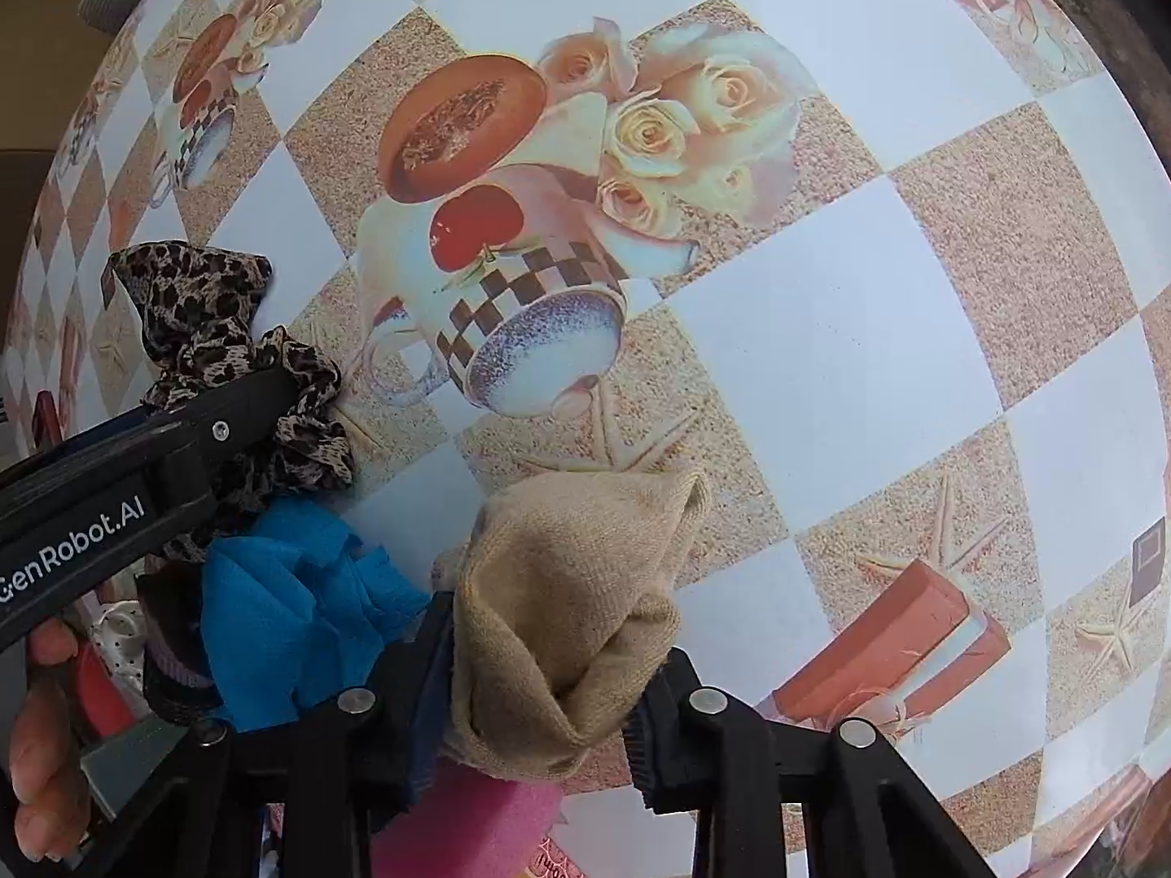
<question>So how far away from us is the tan knitted sock at column 566, row 612 in this picture in millimetres? Use a full sentence.</question>
<answer>Seen from the camera, the tan knitted sock at column 566, row 612 lies at a depth of 91 millimeters.</answer>
<question>Test: the tan knitted sock at column 566, row 612 width greater than 90 millimeters? (yes/no)</question>
<answer>no</answer>
